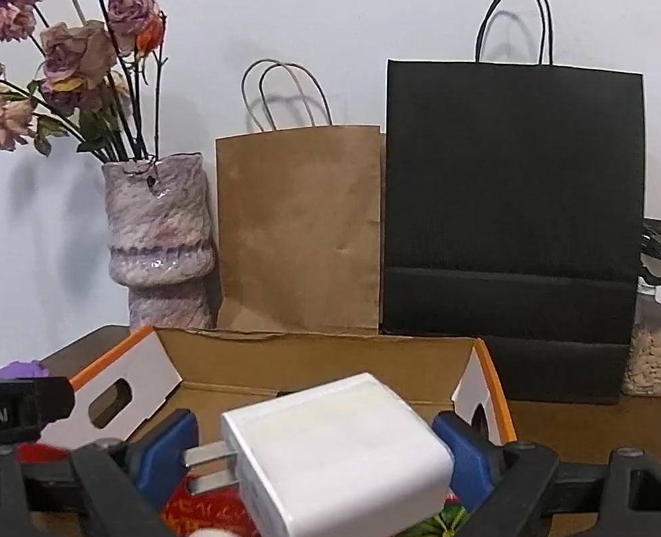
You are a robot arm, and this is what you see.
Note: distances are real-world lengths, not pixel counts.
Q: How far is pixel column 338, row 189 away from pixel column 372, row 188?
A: 3.6 cm.
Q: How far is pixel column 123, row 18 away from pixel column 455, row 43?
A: 35.7 cm.
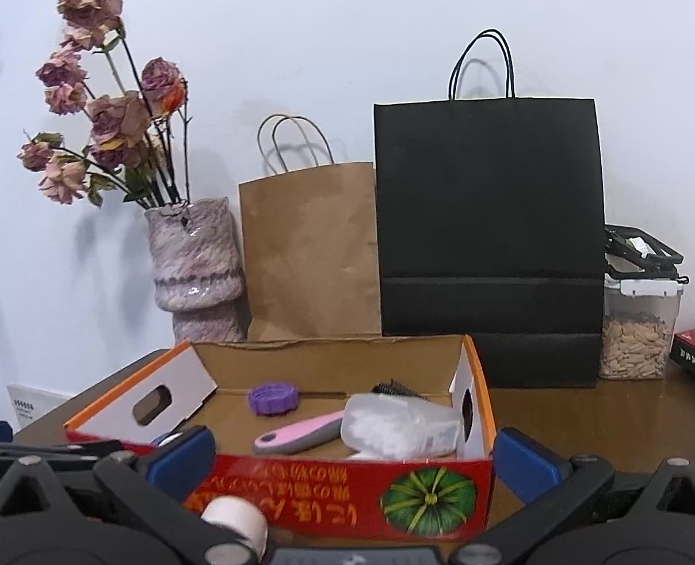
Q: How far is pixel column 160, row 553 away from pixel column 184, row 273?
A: 53.9 cm.
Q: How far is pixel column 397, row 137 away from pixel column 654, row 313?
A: 36.0 cm.
